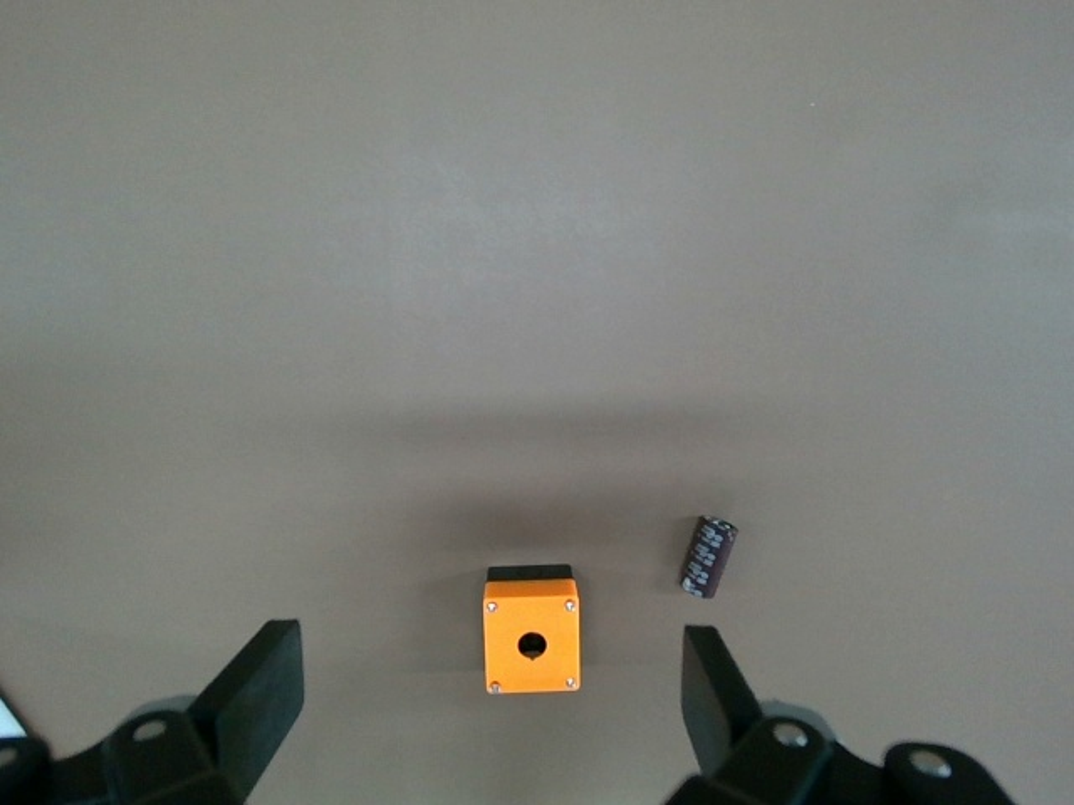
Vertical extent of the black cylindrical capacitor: 2.7 centimetres.
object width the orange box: 7.2 centimetres.
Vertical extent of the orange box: 6.2 centimetres.
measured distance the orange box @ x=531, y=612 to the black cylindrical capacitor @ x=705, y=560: 14.9 centimetres.
